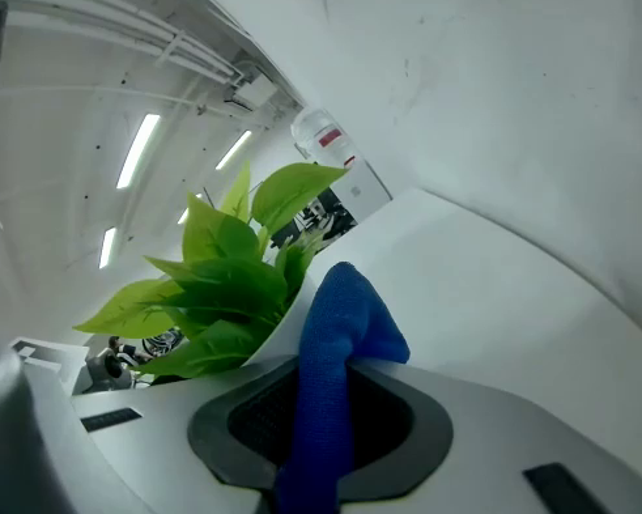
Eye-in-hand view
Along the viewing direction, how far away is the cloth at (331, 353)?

8.1 centimeters

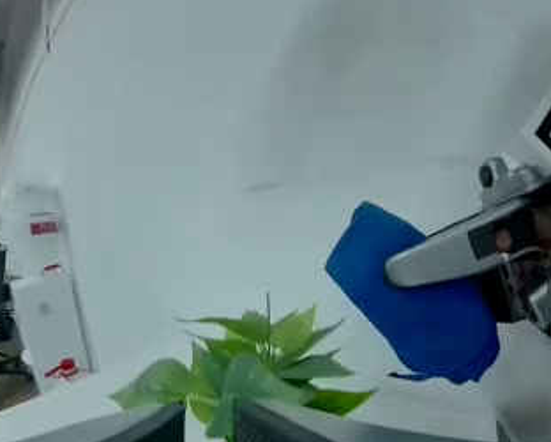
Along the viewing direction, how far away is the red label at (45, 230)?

95.3 centimeters

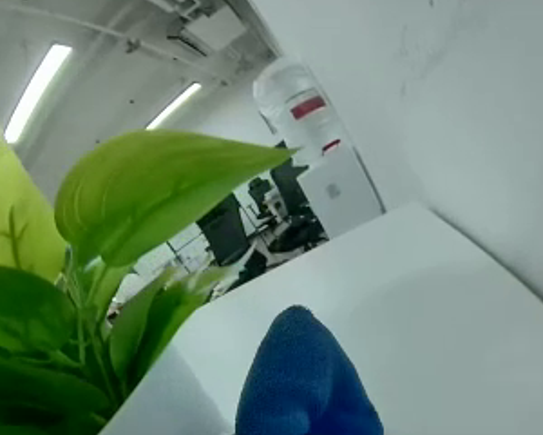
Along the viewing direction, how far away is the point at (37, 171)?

381.6 centimeters

